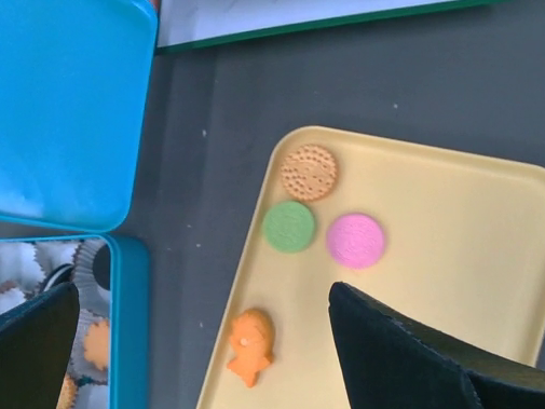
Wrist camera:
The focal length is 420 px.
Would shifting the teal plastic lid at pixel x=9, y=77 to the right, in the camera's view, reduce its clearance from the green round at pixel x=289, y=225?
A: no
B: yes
B
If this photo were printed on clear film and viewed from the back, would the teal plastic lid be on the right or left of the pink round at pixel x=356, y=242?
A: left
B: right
B
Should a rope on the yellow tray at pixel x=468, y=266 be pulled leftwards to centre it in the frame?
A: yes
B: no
A
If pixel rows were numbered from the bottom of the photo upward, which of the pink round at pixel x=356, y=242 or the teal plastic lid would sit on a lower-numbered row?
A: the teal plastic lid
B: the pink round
B
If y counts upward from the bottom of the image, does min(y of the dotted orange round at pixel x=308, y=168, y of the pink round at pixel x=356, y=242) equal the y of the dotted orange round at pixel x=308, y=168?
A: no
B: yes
A
